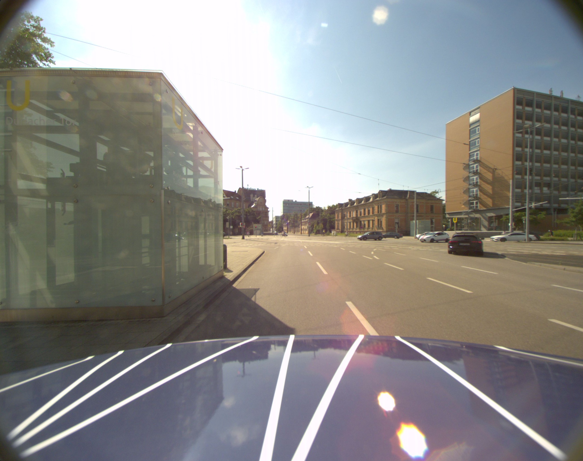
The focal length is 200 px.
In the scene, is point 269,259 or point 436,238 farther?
point 436,238

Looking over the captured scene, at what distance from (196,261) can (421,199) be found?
69.0 meters

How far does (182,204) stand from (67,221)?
5.59 feet

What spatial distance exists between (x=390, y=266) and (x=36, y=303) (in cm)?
1044

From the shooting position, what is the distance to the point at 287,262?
11.2 meters

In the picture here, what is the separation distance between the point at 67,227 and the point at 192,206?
197 centimetres

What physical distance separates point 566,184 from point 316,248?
280 feet

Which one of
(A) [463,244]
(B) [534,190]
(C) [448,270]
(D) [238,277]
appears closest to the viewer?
(D) [238,277]

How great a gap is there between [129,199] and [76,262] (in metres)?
1.36

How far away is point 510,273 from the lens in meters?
7.92

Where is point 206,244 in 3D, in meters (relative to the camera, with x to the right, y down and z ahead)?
(-2.30, 0.30, 5.48)

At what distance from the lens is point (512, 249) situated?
60.0 ft

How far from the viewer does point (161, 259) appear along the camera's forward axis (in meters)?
3.43

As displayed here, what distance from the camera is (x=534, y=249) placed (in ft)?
59.4

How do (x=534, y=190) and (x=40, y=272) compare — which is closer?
(x=40, y=272)

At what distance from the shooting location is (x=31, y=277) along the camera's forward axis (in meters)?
3.30

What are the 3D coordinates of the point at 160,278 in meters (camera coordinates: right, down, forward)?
(-2.23, 0.76, 3.44)

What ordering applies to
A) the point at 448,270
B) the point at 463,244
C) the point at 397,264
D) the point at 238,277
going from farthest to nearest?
the point at 463,244, the point at 397,264, the point at 448,270, the point at 238,277

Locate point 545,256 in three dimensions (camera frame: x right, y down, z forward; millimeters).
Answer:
(16776, 1545, 13597)

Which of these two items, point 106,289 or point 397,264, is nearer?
point 106,289

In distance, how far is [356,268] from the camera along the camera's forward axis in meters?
8.85

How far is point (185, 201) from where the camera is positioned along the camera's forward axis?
429 centimetres

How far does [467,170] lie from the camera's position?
62.1 meters
